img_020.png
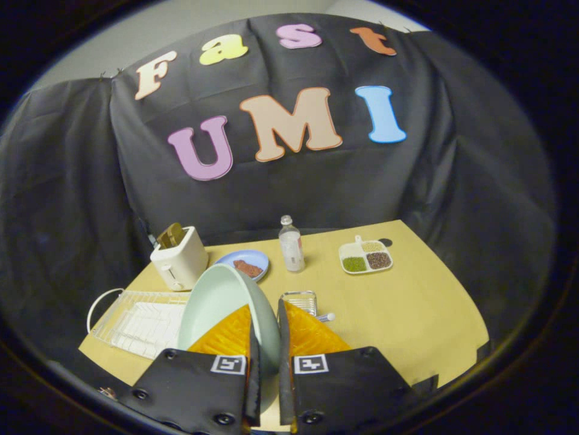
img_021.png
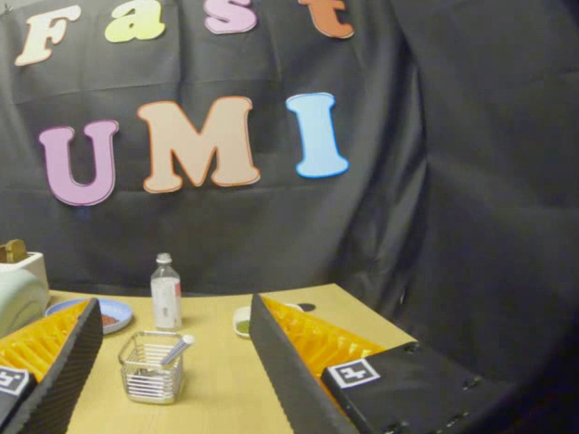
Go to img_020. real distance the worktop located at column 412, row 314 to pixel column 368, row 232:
41.5 cm.
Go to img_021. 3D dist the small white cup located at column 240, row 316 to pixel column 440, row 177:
76.1 cm.
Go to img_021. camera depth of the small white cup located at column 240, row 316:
62.6 cm.
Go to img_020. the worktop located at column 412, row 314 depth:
33.4 cm.
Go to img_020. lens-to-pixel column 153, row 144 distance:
76.9 cm.
